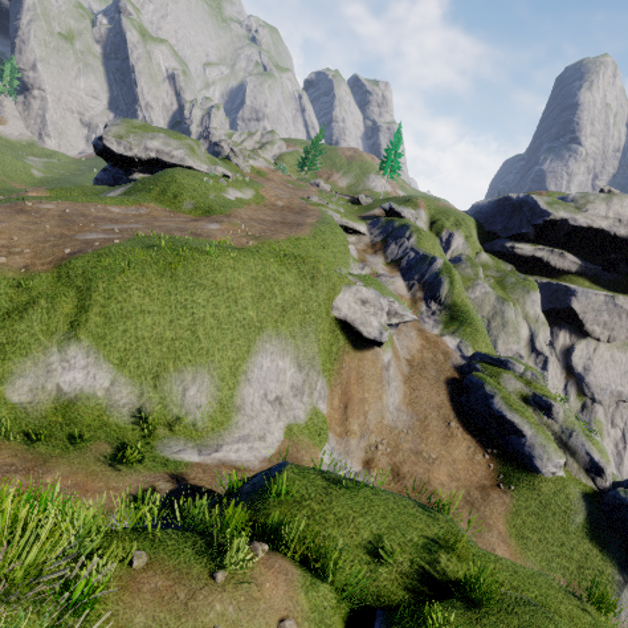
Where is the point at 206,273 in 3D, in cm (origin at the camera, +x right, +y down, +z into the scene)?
(-448, -174, 1806)

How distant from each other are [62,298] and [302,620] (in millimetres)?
13747

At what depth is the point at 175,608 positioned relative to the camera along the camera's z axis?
247 inches

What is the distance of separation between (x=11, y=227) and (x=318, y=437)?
646 inches

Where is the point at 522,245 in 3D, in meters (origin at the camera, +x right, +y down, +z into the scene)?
(26.22, -8.61, 51.14)

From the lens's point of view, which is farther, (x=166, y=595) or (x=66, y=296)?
(x=66, y=296)

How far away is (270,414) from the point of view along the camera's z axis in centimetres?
1786

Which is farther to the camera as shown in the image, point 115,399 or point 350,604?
point 115,399

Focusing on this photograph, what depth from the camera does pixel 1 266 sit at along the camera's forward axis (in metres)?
16.5

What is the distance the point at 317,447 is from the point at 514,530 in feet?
30.1

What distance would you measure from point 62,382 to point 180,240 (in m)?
8.03

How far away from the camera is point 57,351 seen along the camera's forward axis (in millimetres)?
15033

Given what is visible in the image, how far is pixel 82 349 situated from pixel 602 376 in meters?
51.9

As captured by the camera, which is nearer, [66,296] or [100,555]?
[100,555]

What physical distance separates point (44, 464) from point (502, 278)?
1806 inches

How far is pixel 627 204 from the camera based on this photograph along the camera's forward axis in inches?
1942

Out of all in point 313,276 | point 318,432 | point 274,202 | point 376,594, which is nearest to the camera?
point 376,594

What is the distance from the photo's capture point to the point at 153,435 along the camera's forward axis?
14528 millimetres

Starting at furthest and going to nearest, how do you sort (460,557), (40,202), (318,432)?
(40,202), (318,432), (460,557)

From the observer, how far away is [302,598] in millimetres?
7398

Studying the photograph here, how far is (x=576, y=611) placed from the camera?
28.2 feet

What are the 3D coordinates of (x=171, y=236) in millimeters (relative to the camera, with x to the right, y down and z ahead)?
(-6962, -3873, 21264)

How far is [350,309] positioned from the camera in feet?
67.6
